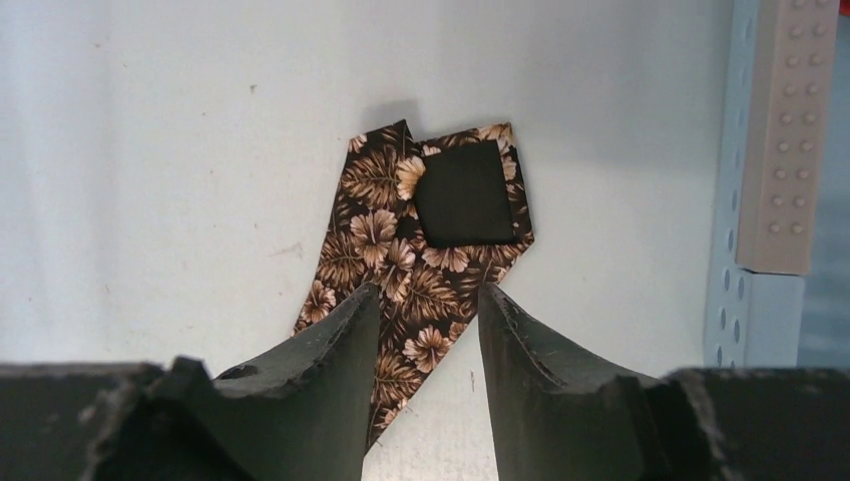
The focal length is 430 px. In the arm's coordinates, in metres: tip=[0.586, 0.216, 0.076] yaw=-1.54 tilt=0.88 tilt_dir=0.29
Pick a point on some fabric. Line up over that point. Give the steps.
Fabric: pixel (429, 237)
Going straight down, the gripper lands at: (463, 273)
Offset right in the picture: about -0.017 m
Offset up in the picture: about 0.017 m
Picture right, in the arm's axes = (cos(yaw), sin(yaw)) = (cos(-1.54), sin(-1.54)) = (0.031, -1.000)
Picture up, in the arm's axes = (-sin(yaw), cos(yaw)) = (1.000, 0.031)
Move = offset right * picture right + offset up * picture up = -0.017 * (0.031, -1.000) + 0.017 * (1.000, 0.031) = (0.016, 0.018) m
Goal = tip + move = (0.586, 0.216) + (0.016, 0.018) = (0.602, 0.234) m
Length of the move = sqrt(0.016^2 + 0.018^2) = 0.024 m
Lined up to begin with (within 0.02 m)? 0.024 >= 0.02, so no
